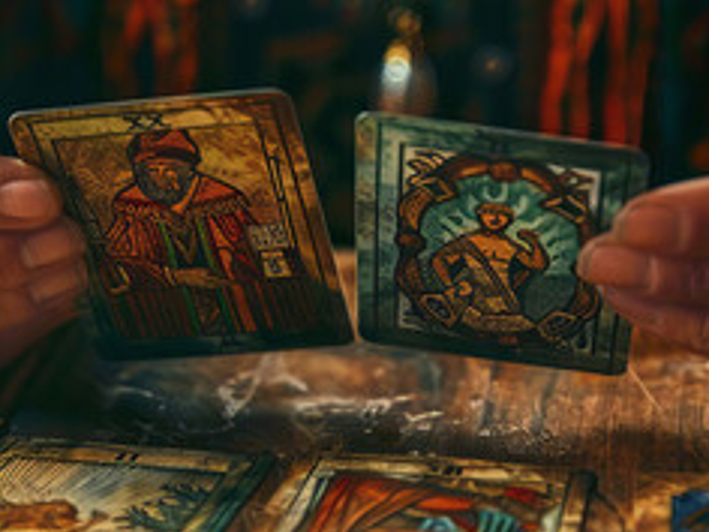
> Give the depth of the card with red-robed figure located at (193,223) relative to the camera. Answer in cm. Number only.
41.9
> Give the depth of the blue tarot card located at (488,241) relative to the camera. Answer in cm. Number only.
40.4
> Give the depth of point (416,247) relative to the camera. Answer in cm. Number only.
41.3
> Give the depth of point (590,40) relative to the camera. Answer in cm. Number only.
55.3
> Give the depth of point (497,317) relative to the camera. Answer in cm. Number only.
41.4
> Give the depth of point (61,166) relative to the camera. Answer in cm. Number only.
41.0
